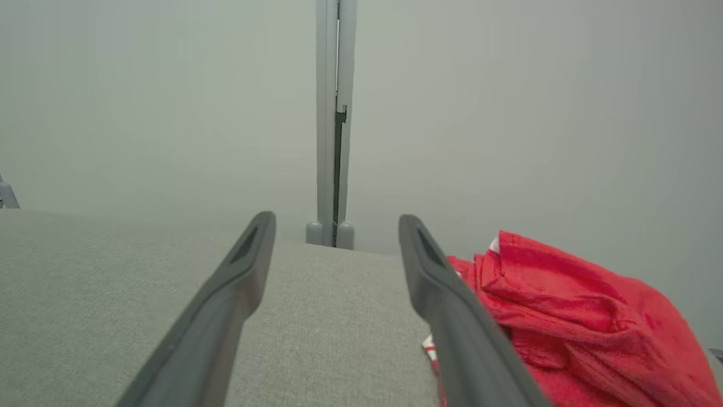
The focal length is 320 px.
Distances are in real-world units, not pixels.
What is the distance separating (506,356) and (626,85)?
0.64 metres

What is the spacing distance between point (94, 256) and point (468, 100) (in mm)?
598

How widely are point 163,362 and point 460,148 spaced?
59.5 centimetres

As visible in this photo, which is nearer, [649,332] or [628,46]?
[649,332]

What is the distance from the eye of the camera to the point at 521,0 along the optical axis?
489mm

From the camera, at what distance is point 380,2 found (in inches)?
20.18

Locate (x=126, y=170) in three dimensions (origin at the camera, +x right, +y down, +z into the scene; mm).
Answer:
(-569, -81, 714)

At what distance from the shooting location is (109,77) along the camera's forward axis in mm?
623

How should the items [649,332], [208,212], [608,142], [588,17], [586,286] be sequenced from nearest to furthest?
1. [649,332]
2. [586,286]
3. [588,17]
4. [608,142]
5. [208,212]

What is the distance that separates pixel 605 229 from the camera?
0.62 metres

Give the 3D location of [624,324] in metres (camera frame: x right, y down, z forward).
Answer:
(0.172, 0.079, 0.208)

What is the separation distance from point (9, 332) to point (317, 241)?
19.93 inches

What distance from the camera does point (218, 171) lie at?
67.5 cm

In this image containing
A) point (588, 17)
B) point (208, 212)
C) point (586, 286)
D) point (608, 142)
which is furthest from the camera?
point (208, 212)

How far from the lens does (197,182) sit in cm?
69.5

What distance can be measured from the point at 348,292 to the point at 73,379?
235mm

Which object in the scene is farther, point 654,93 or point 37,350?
point 654,93

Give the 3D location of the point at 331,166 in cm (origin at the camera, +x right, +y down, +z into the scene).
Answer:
(-6.3, -7.6, 63.8)

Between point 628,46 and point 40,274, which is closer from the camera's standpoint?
point 40,274

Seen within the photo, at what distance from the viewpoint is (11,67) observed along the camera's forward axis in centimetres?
64.5

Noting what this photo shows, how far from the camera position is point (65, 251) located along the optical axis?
0.35m

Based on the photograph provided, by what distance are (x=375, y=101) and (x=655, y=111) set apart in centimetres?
46.0

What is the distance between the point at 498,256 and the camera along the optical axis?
33.9cm
